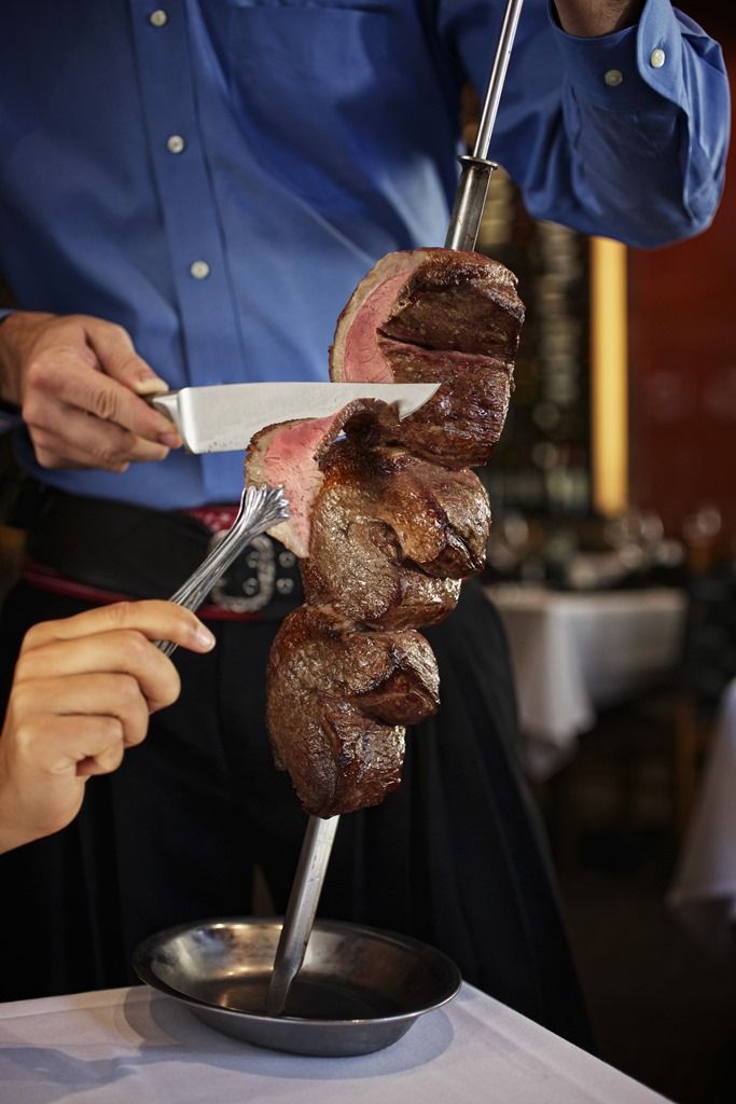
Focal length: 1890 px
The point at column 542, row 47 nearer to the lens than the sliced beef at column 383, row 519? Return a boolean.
False
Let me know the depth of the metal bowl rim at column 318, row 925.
Along the camera's viewing axis, the metal bowl rim at column 318, row 925 is 114.2 cm out.
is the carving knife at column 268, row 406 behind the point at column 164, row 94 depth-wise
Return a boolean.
False
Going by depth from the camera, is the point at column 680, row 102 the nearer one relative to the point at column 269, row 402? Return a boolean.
False
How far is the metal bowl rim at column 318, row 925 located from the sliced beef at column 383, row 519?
Taking depth into account, the metal bowl rim at column 318, row 925 and the sliced beef at column 383, row 519 are 26.3 cm apart.
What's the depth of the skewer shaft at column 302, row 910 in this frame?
In camera coordinates, the skewer shaft at column 302, row 910 has a depth of 108.0 cm.
